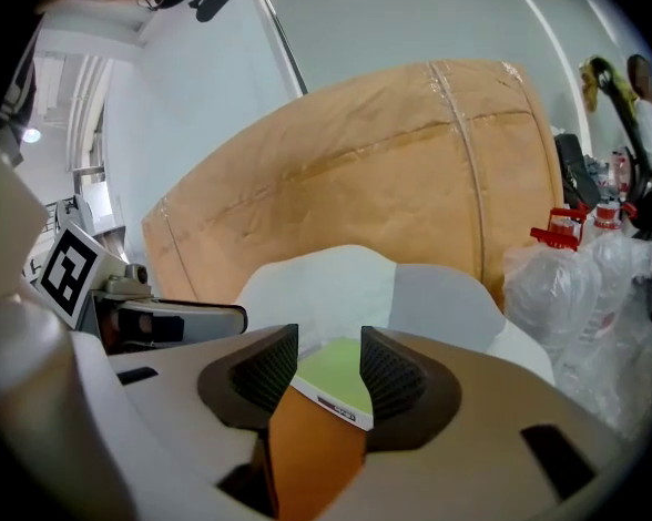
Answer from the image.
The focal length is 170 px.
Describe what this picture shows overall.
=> A gripper with two dark, ridged fingers is in the foreground, with a flat green and white item between or just beyond them. Behind it is a large package wrapped in brown paper, with clear plastic packs with red handles to the right. A black-and-white square marker is on the left, and the walls are pale.
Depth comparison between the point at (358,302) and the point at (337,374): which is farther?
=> The point at (358,302).
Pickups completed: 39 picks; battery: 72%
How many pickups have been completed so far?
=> 39 picks
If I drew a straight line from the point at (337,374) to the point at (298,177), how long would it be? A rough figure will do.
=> 19 inches.
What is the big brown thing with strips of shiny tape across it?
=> a package wrapped in brown paper
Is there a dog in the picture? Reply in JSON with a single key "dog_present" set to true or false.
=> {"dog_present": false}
